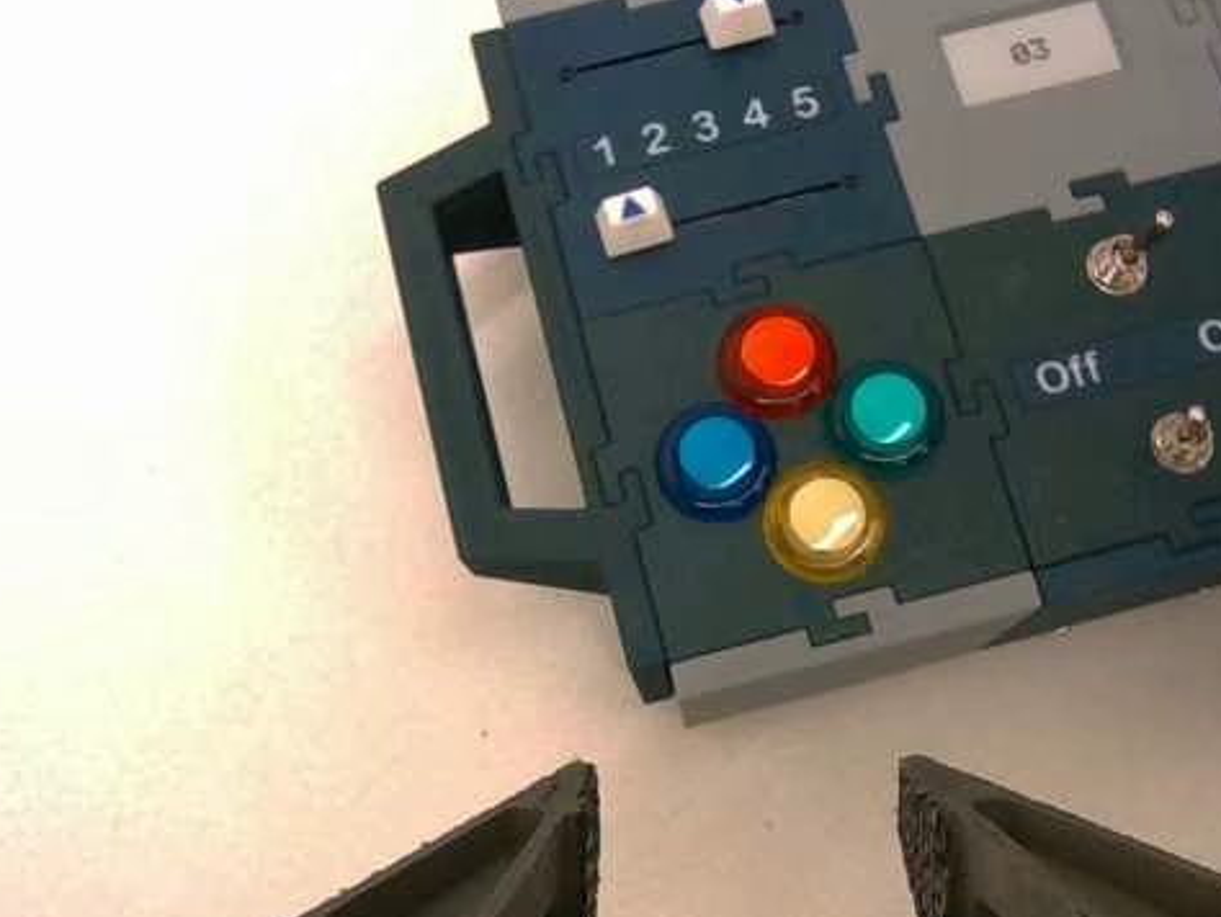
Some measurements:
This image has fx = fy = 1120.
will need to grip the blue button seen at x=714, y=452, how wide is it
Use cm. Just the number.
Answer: 3.0
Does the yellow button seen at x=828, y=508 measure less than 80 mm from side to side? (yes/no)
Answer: Yes
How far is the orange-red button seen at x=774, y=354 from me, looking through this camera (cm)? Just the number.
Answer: 30.3
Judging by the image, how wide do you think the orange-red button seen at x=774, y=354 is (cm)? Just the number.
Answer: 3.2
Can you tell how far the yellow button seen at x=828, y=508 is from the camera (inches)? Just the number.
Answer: 11.6
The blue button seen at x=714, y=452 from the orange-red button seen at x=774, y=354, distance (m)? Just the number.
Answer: 0.032
